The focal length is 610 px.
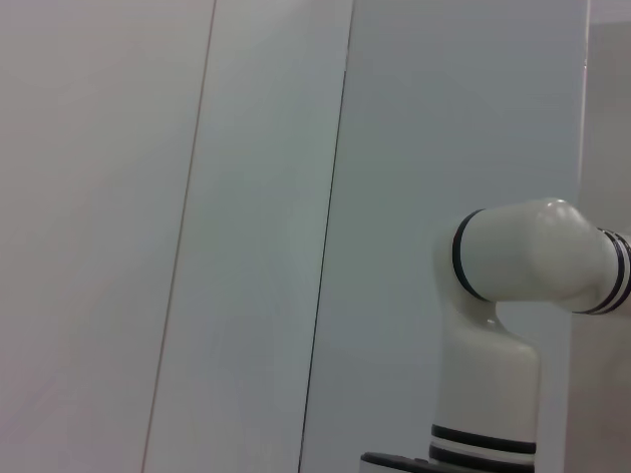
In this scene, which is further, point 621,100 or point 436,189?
point 621,100

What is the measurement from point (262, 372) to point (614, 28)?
178.7 cm

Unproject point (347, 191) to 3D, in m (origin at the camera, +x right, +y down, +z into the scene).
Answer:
(0.057, -0.079, 1.076)

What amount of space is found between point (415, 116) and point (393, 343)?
1.277 feet

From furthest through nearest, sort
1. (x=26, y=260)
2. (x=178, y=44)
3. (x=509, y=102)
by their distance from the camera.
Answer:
(x=509, y=102), (x=178, y=44), (x=26, y=260)

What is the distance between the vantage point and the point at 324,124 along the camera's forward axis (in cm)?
104.8

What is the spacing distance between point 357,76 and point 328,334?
46.6 centimetres

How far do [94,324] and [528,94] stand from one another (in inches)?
29.81

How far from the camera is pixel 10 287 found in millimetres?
502

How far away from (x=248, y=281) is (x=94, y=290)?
0.283 metres

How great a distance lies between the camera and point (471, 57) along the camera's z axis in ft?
3.425

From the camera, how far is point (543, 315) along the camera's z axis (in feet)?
2.994

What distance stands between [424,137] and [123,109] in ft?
1.889

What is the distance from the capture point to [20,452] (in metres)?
0.517

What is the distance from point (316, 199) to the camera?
1.034m

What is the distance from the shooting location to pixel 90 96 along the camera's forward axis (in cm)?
57.3

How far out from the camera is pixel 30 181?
0.516 m

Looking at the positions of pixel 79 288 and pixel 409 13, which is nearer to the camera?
pixel 79 288

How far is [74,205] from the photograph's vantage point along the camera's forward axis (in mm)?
560

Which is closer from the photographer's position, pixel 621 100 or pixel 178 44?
pixel 178 44

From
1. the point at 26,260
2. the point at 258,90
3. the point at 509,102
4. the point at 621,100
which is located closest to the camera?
the point at 26,260

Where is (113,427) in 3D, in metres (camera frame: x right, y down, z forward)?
(-0.203, 0.193, 0.619)

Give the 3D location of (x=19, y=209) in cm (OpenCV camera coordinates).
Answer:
(-24.4, -2.2, 50.7)
